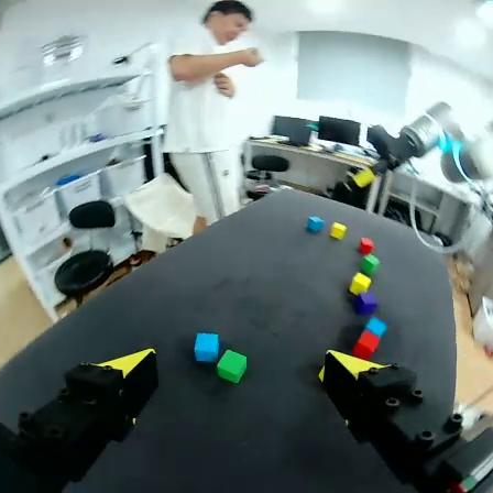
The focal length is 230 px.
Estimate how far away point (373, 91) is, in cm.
196.1
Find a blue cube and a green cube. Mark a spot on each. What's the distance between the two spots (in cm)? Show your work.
Blue cube: pixel (208, 341), depth ≈ 31.2 cm
Green cube: pixel (232, 363), depth ≈ 28.5 cm
Gap in the image plane ≈ 4.1 cm
Depth gap = 31.2 - 28.5 = 2.7 cm
Total distance = sqrt(gap in the image plane^2 + depth gap^2) = sqrt(4.1^2 + 2.7^2) = 4.9 cm
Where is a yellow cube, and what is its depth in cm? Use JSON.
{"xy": [362, 283], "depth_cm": 40.7}
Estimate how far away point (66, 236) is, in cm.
114.5
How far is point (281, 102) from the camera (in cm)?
279.2
